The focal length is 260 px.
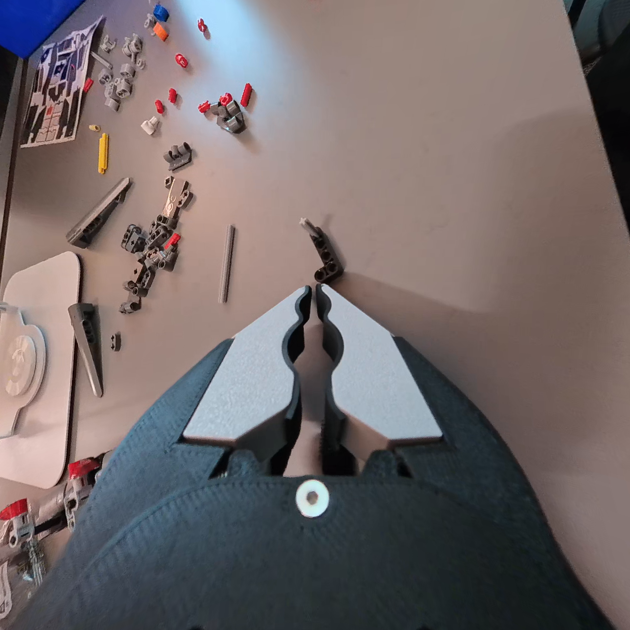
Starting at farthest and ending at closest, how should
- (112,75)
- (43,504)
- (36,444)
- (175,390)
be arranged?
1. (112,75)
2. (36,444)
3. (43,504)
4. (175,390)

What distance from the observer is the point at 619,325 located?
0.100 metres

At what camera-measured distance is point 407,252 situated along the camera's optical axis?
0.136 m

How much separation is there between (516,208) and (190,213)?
0.212m

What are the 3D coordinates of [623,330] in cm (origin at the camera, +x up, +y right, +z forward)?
(-0.6, 11.6, 10.0)

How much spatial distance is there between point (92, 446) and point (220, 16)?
38.0 centimetres

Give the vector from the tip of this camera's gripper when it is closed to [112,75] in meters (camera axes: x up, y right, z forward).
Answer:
(0.246, -0.222, 0.137)

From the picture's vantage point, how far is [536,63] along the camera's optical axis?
0.400 feet

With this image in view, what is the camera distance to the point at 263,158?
18.4 centimetres

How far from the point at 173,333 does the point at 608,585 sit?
0.250 m

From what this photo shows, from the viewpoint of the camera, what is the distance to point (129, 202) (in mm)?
246

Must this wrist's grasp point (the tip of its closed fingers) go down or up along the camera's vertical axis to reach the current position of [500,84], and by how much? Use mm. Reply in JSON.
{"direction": "up", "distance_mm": 95}

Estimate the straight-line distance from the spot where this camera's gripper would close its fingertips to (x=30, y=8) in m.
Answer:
0.567

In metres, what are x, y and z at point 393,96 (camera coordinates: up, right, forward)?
(0.124, 0.045, 0.149)

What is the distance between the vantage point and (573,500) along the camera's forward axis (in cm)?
10.0

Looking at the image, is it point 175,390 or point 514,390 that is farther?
point 514,390

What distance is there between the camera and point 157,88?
0.250m

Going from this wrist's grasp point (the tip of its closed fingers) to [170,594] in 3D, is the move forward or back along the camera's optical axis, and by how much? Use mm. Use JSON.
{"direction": "back", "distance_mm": 113}

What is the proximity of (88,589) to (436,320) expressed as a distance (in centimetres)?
13.3

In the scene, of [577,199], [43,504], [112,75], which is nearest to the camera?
[577,199]

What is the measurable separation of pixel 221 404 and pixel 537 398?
0.122 m

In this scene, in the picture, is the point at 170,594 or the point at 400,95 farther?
the point at 400,95

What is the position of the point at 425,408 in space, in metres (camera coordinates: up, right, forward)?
(-0.025, 0.029, 0.070)

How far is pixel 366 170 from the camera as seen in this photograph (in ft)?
0.496

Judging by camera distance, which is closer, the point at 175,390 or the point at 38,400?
the point at 175,390

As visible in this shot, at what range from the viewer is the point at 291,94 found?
0.180 meters

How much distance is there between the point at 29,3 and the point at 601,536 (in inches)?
28.11
